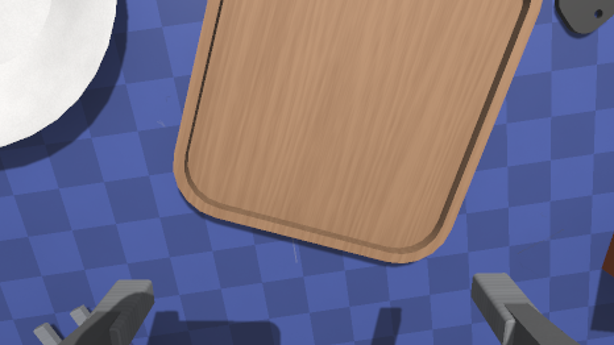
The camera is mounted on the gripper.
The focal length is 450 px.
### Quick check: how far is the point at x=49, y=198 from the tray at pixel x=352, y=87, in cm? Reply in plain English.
Straight-line distance, the point at x=49, y=198 to the tray at pixel x=352, y=87: 16.1 centimeters.

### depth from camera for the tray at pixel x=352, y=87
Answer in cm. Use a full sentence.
The tray at pixel x=352, y=87 lies at roughly 21.6 centimeters from the camera.

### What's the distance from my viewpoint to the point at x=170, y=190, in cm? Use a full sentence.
From the viewpoint of this photo, the point at x=170, y=190 is 23.0 centimeters away.

